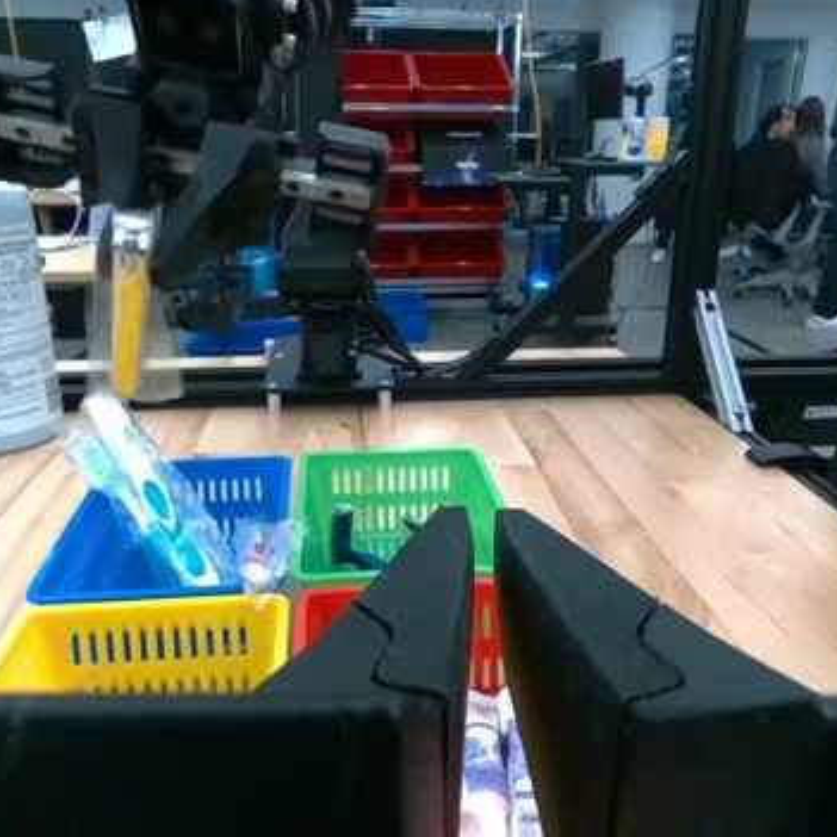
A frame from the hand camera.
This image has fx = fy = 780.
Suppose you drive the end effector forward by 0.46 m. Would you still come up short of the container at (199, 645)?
no

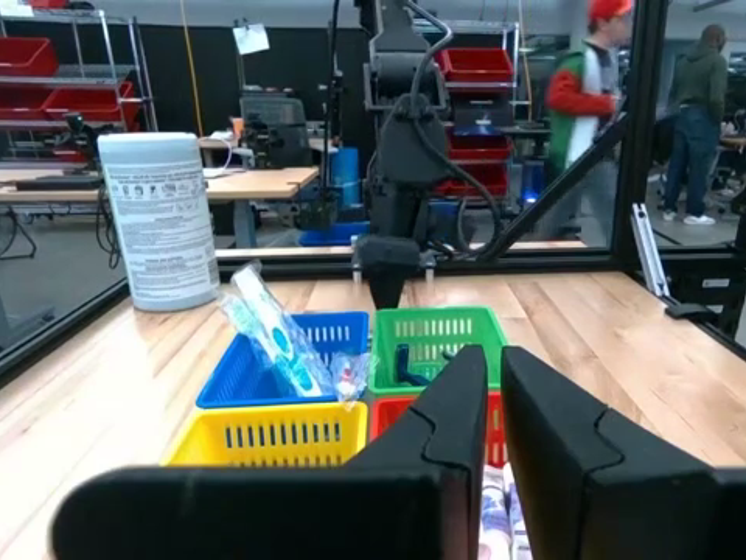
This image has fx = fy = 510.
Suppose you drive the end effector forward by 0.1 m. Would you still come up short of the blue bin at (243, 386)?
yes

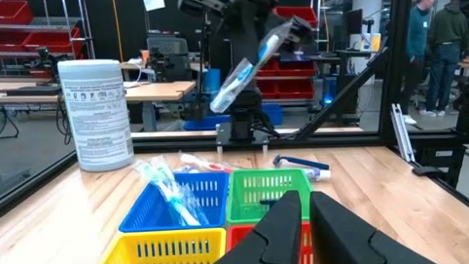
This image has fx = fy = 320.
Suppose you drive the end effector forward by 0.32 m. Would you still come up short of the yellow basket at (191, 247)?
no

